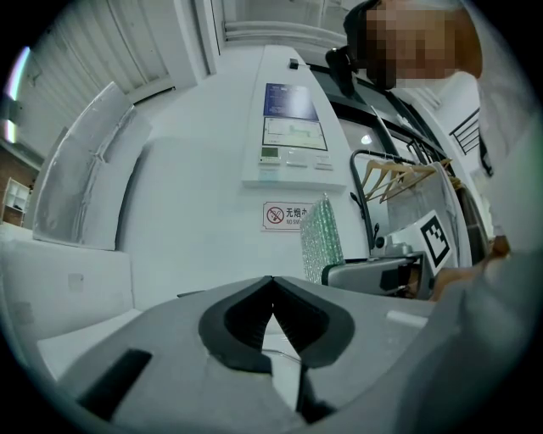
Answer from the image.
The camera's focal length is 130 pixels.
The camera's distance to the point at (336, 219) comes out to 0.473 m.
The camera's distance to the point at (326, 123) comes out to 0.583 m.
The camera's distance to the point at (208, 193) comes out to 0.481 m.
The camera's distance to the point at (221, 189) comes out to 0.489 m.
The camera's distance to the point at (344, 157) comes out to 0.525 m.
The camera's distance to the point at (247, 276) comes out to 0.409 m.
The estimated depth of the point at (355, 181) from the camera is 0.490 m.
